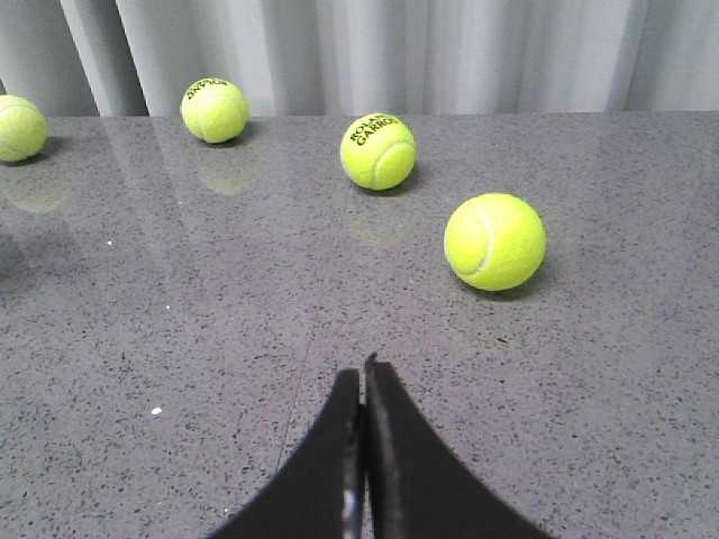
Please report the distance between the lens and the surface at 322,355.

About 0.348 meters

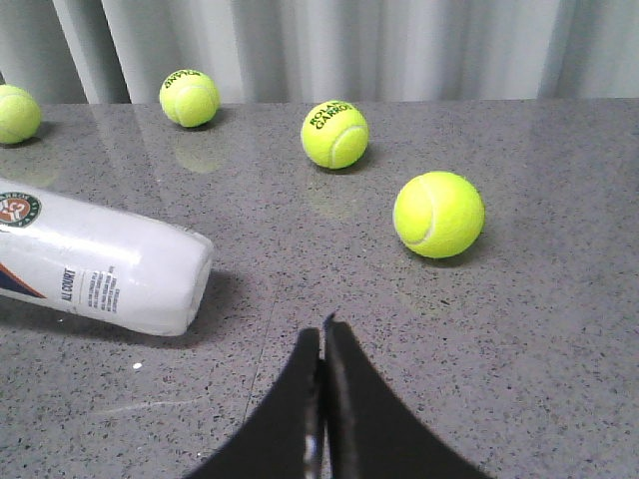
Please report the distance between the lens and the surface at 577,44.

About 0.601 meters

